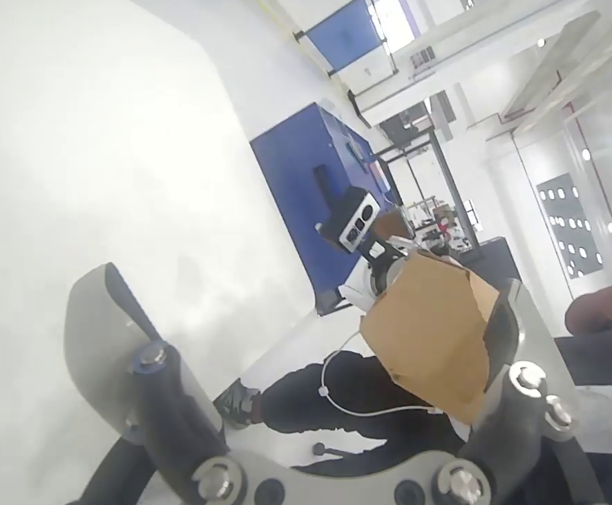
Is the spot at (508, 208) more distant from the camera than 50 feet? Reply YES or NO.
NO
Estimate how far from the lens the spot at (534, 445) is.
0.2 feet
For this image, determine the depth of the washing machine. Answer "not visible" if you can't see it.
not visible
